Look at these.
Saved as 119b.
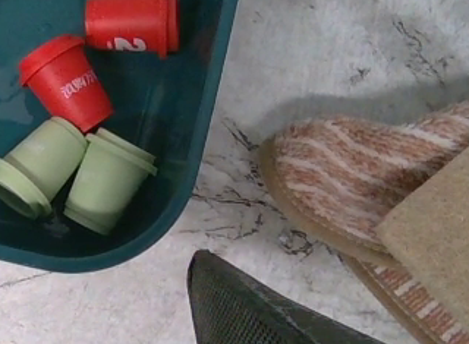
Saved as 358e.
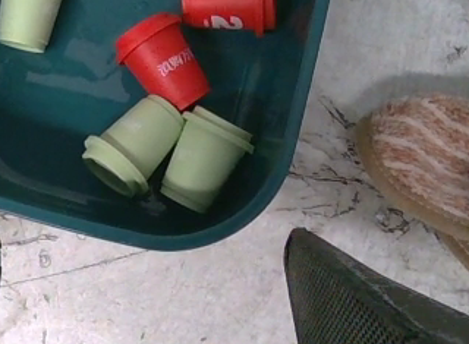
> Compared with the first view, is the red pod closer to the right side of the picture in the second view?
yes
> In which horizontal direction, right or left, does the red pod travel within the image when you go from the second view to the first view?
left
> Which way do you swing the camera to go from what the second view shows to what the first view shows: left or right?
right
